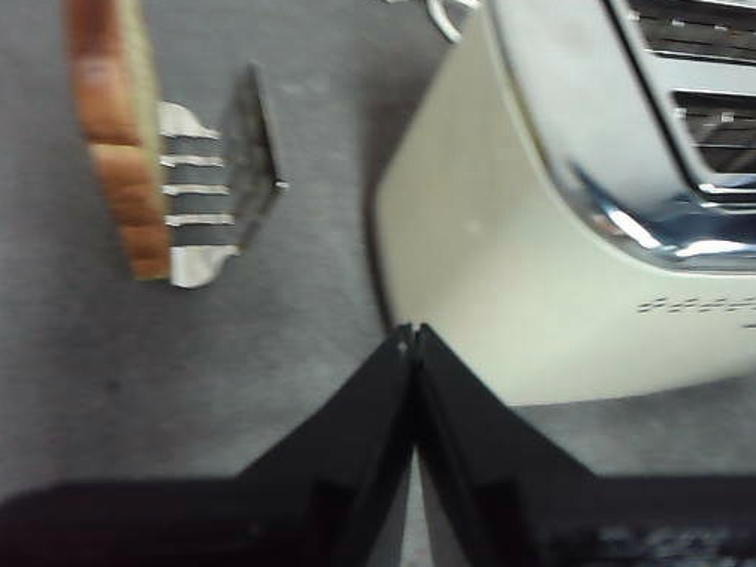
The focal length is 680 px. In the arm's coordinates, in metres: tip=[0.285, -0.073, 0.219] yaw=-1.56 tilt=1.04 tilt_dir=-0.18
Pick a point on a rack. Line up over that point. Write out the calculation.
Rack: pixel (223, 186)
Going straight down, the gripper lands at: (265, 551)
Error right in the picture ≈ -0.048 m
Error up in the picture ≈ 0.179 m
Picture right, in the arm's axes = (cos(yaw), sin(yaw)) = (cos(-1.56), sin(-1.56)) = (0.011, -1.000)
Picture up, in the arm's axes = (-sin(yaw), cos(yaw)) = (1.000, 0.011)
Move = error right · picture right + error up · picture up = -0.048 · (0.011, -1.000) + 0.179 · (1.000, 0.011) = (0.178, 0.050) m
Goal = tip + move = (0.285, -0.073) + (0.178, 0.050) = (0.463, -0.023) m
Length of the move = √(0.178² + 0.050²) = 0.185 m
Lined up before moving (within 0.02 m)? 0.185 ≥ 0.02, so no
